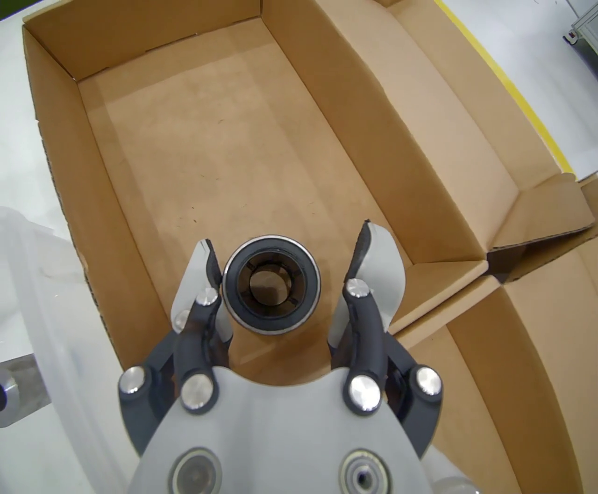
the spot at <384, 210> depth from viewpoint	19.7 cm
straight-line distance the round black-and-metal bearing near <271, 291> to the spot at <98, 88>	25.2 cm
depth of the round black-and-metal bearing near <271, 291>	17.8 cm
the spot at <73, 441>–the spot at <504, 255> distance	33.3 cm
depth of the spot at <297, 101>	21.4 cm
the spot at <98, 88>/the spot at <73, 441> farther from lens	the spot at <98, 88>
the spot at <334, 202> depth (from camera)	19.8 cm
